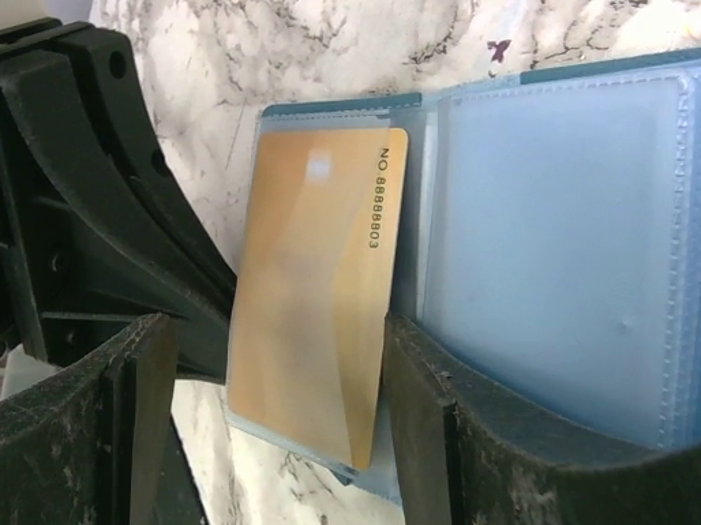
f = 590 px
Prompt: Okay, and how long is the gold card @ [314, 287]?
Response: 85 mm

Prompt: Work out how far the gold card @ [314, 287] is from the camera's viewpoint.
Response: 156 mm

